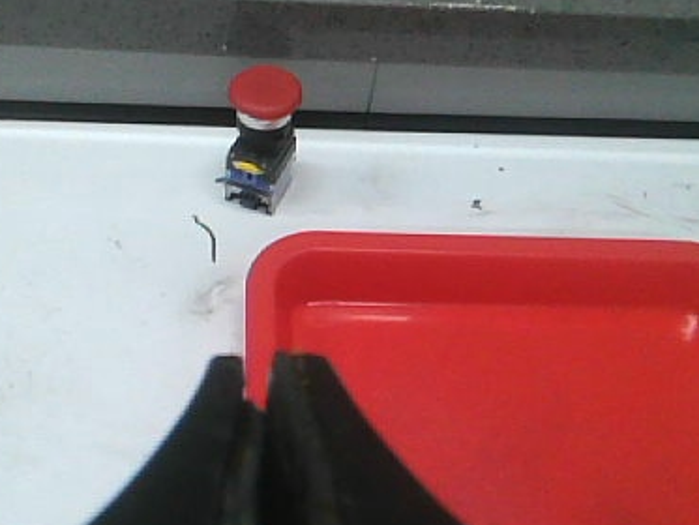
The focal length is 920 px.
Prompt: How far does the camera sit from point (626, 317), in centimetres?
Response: 49 centimetres

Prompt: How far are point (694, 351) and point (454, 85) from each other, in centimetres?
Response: 20 centimetres

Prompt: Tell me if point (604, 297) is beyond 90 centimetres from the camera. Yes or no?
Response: no

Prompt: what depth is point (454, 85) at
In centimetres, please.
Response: 55 centimetres

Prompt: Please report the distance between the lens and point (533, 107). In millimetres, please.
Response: 577 millimetres

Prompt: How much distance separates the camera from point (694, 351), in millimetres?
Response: 481 millimetres

